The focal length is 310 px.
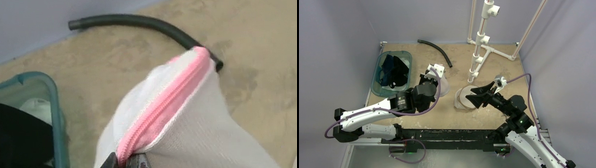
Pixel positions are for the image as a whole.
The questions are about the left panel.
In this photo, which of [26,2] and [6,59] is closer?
[26,2]

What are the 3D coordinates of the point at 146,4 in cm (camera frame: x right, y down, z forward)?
(-0.5, -18.4, 74.4)

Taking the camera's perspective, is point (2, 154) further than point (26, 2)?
No

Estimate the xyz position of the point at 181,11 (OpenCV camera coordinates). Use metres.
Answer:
(0.070, -0.158, 0.695)

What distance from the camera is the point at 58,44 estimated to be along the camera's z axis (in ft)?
2.469

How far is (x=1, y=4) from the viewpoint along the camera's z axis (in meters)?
0.690

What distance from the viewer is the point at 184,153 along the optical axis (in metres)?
0.144

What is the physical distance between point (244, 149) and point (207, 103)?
3.4cm

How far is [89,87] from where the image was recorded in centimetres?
64.8

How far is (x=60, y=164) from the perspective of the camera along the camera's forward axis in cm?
46.0

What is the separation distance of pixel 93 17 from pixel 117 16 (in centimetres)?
6.4

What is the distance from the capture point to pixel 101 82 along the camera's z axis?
2.116ft

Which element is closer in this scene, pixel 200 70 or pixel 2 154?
pixel 200 70

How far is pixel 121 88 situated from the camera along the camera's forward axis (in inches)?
24.37

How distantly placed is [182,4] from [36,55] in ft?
1.202

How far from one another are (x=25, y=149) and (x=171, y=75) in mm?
426

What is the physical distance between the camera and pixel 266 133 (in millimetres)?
485
